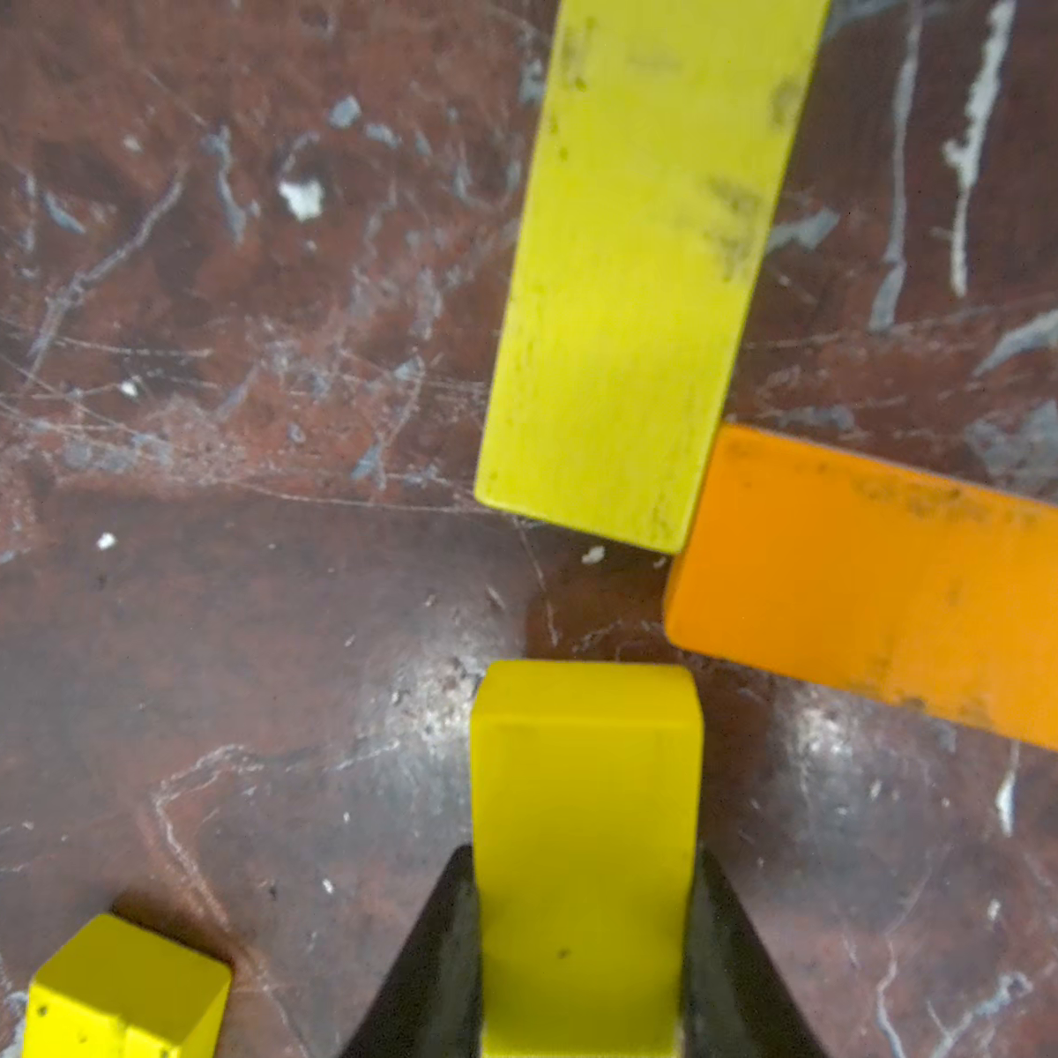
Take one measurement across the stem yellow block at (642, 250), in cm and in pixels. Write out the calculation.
Actual size ~ 2.9 cm
Edge pixels: (522, 220), (756, 279)
Size in pixels = sqrt((756 - 522)**2 + (279 - 220)**2) = 241 px
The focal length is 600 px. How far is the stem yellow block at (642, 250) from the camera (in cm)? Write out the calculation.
Depth = focal length * actual size / size in pixels = 600 * 2.9 / 241 = 7.2 cm
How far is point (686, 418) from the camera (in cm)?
7.4
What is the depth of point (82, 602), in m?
0.107
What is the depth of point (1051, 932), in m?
0.098
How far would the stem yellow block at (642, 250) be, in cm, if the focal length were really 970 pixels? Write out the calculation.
Depth = focal length * actual size / size in pixels = 970 * 2.9 / 241 = 11.7 cm
